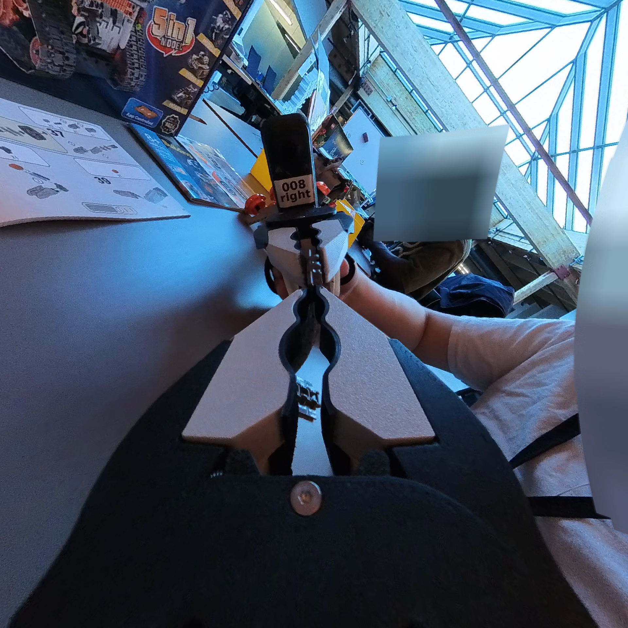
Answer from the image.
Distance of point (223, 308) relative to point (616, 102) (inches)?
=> 302.8 inches
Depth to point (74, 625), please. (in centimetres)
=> 3.7 centimetres
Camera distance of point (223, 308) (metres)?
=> 0.241 metres
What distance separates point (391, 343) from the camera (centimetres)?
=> 9.4 centimetres
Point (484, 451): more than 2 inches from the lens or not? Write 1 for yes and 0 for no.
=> 1
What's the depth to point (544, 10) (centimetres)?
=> 467.7 centimetres
